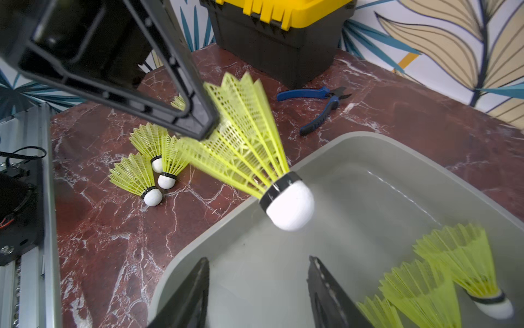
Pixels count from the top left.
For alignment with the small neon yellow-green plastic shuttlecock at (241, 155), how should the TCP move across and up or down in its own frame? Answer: Move 0.4 in left and 1.9 in up.
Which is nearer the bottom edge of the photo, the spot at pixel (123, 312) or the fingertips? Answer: The spot at pixel (123, 312) is nearer the bottom of the photo than the fingertips.
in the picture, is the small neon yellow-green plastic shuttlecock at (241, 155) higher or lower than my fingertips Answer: The small neon yellow-green plastic shuttlecock at (241, 155) is higher in the picture.
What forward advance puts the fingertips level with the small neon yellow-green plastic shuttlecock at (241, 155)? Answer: 0.9 in or so.
